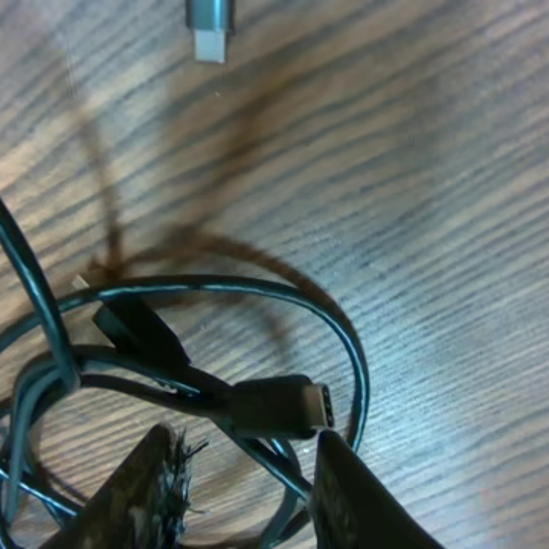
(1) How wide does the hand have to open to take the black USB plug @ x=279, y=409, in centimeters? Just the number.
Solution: 1.2
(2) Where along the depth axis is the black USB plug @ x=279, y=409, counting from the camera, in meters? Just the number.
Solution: 0.105
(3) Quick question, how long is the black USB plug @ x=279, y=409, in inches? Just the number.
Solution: 0.9
